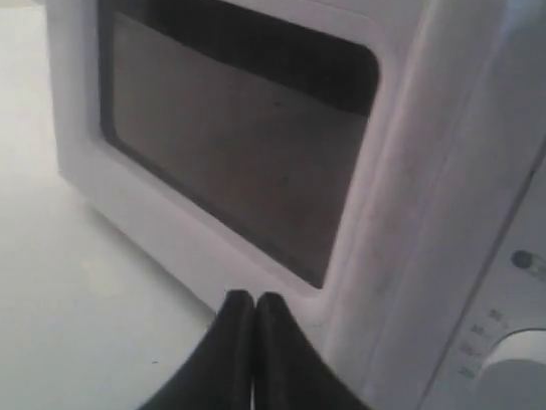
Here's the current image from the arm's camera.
Along the viewing direction, how far away is pixel (249, 141)?
1. 5.7 inches
2. 3.3 inches
3. 17.1 inches
4. 9.9 inches
4.
What is the depth value of pixel (344, 129)?
1. 7.9 inches
2. 4.1 inches
1.
Guess how far pixel (172, 364) is from the lens.
1. 6.1 inches
2. 11.4 inches
2.
